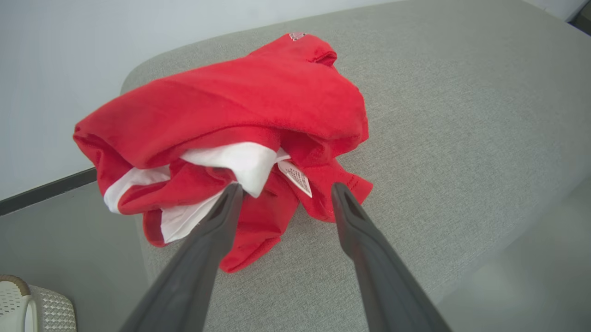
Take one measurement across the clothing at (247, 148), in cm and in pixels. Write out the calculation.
Actual span ≈ 17.0 cm
Endpoints: (119, 213), (360, 92)
Span in the image = √((360 - 119)² + (213 - 92)²) = 270 px
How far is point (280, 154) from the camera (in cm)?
14.4
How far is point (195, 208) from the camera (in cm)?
14.2
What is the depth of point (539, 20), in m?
0.424
